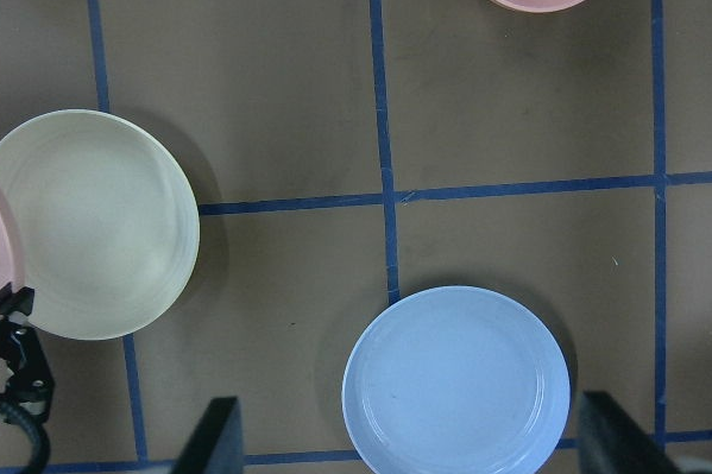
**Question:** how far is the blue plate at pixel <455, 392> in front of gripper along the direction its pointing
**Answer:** Roughly 33.9cm.

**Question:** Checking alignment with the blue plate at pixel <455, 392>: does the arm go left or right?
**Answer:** Right.

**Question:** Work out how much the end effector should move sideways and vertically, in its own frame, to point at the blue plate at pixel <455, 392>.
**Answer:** 7.1cm right; 14.6cm down.

